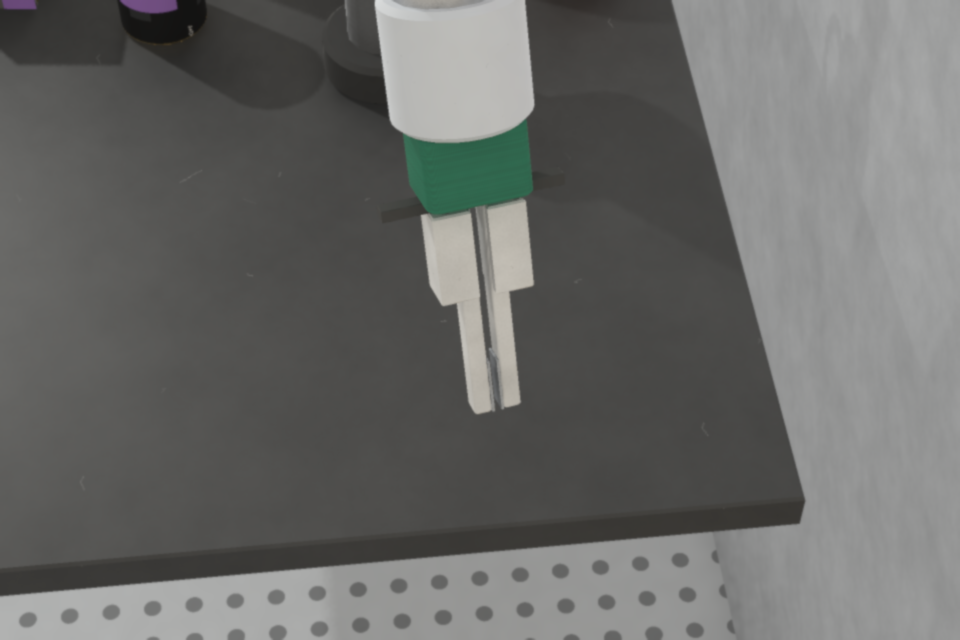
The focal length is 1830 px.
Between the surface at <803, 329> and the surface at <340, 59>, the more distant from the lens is the surface at <803, 329>.
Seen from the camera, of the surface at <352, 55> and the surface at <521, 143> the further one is the surface at <352, 55>.
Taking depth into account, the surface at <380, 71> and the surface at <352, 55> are 3 cm apart.
